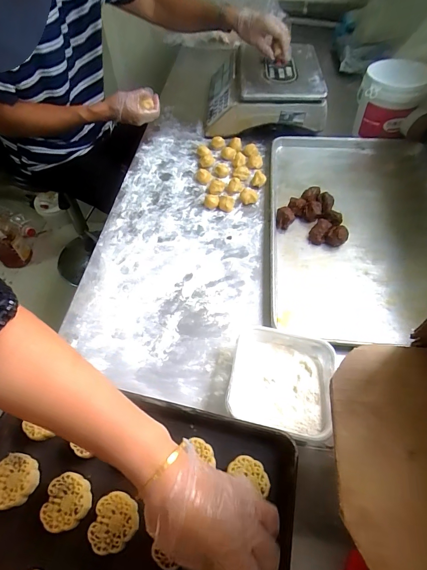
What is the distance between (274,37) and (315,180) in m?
0.437

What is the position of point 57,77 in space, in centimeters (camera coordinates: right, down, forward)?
(-42.5, -56.5, 90.2)

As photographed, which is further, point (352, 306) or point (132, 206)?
point (132, 206)

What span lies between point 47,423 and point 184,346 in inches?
11.61

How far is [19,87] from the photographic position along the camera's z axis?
86.1 centimetres

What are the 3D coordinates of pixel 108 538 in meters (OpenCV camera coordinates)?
(-0.121, 0.293, 0.383)

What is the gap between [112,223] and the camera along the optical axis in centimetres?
76.3

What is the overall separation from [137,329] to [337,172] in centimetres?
63.4

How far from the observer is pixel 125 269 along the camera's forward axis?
0.693 m

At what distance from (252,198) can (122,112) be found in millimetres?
430

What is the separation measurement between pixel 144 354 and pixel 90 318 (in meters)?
0.131

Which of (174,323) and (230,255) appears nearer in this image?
(174,323)

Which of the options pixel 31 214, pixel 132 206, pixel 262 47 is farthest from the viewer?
pixel 31 214

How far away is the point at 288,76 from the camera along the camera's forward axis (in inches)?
35.25

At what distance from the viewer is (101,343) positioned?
600mm

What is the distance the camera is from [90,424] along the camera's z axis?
31.8 cm

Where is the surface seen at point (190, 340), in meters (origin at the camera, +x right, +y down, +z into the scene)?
(-0.042, 0.101, 0.604)

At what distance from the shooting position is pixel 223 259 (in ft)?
2.307

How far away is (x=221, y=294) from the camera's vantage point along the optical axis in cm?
65.9

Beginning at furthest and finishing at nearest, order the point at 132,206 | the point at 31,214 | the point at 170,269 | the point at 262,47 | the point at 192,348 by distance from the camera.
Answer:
the point at 31,214, the point at 262,47, the point at 132,206, the point at 170,269, the point at 192,348

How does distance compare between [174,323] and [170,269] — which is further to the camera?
[170,269]

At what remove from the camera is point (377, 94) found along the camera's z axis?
2.539ft

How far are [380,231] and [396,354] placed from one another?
0.548 metres
